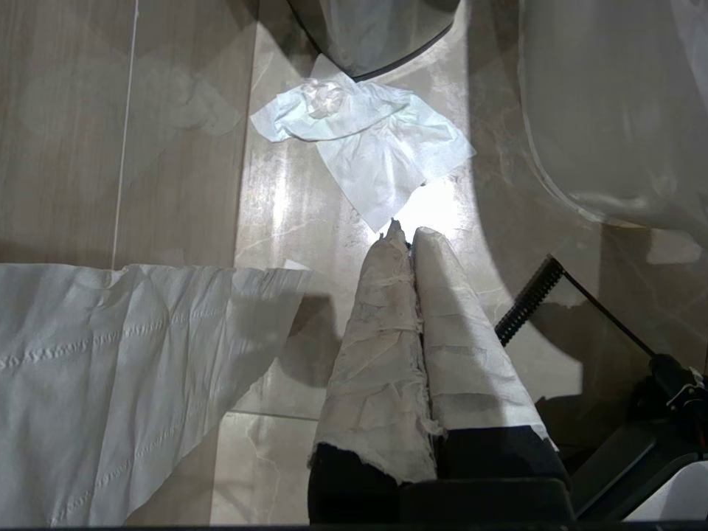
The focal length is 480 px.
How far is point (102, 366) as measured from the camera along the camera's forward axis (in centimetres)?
15.2

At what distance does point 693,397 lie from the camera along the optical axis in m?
0.431

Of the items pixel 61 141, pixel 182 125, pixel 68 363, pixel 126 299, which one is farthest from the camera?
pixel 182 125

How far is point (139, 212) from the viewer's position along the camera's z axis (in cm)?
36.1

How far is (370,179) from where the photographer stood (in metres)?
0.592

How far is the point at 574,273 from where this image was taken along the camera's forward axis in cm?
60.1

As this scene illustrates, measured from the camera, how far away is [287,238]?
59.8cm

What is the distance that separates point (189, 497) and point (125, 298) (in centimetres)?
45.6

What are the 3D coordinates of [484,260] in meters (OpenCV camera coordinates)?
(0.163, -0.006, 0.601)

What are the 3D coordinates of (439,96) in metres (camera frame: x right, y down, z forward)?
(0.105, -0.211, 0.597)

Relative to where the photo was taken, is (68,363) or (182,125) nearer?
(68,363)

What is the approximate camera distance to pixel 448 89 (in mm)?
597

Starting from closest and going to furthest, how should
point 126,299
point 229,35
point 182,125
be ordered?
point 126,299, point 182,125, point 229,35

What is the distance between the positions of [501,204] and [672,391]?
10.90 inches

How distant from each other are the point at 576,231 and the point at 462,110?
0.210 m

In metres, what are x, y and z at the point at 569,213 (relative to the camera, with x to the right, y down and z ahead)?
(0.272, -0.066, 0.600)

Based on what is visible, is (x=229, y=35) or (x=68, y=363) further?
(x=229, y=35)

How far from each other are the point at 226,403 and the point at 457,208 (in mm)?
391

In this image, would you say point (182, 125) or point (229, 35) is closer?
point (182, 125)

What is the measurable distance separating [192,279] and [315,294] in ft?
1.259

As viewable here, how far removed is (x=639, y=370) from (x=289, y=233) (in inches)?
18.89

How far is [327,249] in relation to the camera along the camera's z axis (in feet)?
1.958

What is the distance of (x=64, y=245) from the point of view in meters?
0.284
